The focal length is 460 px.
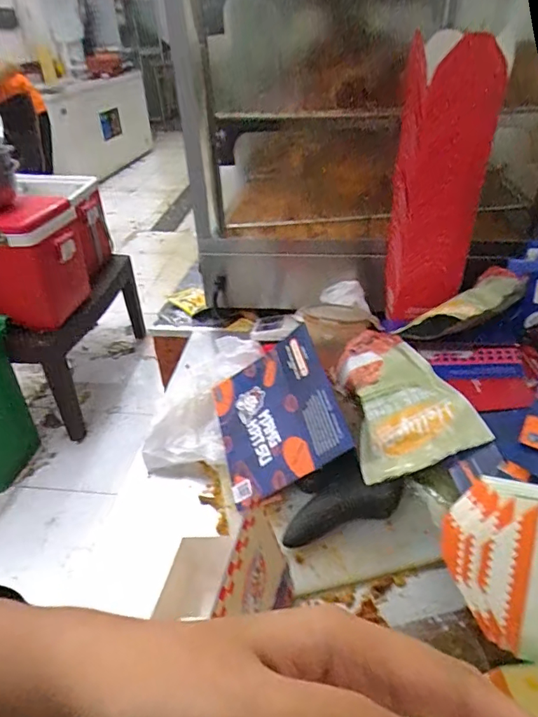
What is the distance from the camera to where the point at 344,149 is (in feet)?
3.29

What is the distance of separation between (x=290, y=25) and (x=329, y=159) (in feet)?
0.83

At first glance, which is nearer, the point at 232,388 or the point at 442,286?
the point at 232,388

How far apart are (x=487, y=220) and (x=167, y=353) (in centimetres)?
63.2

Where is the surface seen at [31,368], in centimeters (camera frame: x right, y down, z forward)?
(-118.3, 5.2, 231.0)

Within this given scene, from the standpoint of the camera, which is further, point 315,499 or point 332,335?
point 332,335

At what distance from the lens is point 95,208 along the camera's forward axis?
6.917 ft

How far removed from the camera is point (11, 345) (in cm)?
171.0

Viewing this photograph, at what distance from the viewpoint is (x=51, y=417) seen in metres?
2.05

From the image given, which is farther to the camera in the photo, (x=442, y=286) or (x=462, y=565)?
(x=442, y=286)

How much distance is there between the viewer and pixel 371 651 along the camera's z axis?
138mm

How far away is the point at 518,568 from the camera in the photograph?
309mm

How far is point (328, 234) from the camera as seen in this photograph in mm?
843

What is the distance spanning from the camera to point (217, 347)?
2.334ft

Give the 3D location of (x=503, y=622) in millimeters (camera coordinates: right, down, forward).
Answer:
(161, 181, 318)

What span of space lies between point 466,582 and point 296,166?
0.85 m

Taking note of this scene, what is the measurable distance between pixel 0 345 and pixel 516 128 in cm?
170.5

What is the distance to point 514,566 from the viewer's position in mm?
310

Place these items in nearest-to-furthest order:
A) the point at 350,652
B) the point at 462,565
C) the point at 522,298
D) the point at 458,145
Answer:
1. the point at 350,652
2. the point at 462,565
3. the point at 458,145
4. the point at 522,298

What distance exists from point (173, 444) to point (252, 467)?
11.6cm

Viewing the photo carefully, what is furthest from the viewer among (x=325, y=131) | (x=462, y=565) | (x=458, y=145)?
(x=325, y=131)

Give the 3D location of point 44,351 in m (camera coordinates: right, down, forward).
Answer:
(-0.841, -0.025, 1.739)

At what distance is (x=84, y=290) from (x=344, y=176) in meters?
1.39
